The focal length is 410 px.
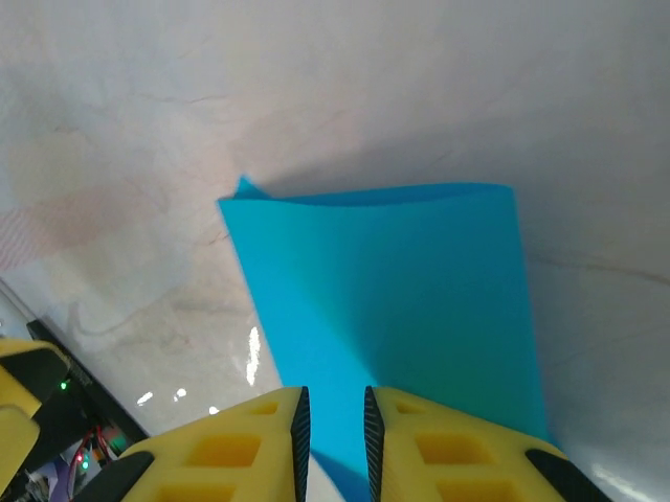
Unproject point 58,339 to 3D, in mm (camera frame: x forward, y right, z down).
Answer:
(388, -259, 83)

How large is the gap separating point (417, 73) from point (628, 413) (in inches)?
2.90

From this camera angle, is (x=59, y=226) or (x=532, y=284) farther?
(x=59, y=226)

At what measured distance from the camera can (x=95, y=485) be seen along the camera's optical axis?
56mm

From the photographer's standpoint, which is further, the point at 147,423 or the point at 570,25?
the point at 147,423

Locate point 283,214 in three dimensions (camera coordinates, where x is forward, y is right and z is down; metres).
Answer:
(0.110, -0.012, -0.010)

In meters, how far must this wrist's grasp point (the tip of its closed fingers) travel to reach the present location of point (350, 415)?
0.037

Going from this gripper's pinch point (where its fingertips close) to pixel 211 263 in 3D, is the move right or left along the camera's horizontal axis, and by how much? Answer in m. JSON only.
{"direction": "left", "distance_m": 0.044}

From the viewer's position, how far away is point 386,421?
72mm

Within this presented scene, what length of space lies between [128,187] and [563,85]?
156mm

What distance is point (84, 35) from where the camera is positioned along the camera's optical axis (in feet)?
0.459

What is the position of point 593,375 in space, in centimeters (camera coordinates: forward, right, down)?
(7.7, 4.9, 2.3)

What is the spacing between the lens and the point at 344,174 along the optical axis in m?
0.094

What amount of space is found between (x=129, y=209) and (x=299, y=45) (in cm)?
11.9

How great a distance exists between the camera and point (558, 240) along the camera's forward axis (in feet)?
0.232

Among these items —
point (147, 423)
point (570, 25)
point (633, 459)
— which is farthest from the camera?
point (147, 423)

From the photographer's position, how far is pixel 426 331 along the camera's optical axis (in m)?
0.091

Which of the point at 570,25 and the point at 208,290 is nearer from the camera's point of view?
the point at 570,25

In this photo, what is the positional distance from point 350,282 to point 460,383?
34mm

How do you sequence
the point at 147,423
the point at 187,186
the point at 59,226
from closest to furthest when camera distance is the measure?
the point at 187,186 < the point at 59,226 < the point at 147,423

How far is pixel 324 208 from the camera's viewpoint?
0.099m

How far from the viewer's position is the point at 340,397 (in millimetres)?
126

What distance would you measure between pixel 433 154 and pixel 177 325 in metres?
0.155

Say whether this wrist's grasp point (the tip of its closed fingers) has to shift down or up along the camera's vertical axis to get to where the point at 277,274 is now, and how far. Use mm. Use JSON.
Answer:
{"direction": "up", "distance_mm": 29}

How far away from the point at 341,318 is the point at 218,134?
6.2 centimetres

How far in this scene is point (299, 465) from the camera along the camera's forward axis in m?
0.085

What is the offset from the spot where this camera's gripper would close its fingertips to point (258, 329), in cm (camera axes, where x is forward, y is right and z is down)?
(5.4, -2.7, -0.7)
